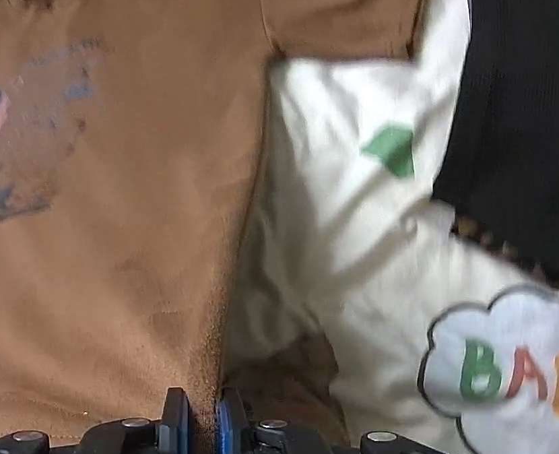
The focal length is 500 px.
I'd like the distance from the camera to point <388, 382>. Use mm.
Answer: 304mm
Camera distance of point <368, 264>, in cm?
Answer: 35.1cm
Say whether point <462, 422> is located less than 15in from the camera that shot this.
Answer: yes
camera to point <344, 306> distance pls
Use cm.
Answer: 32.8cm
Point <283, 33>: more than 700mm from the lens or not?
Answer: no
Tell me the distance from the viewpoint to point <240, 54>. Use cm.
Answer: 45.1cm
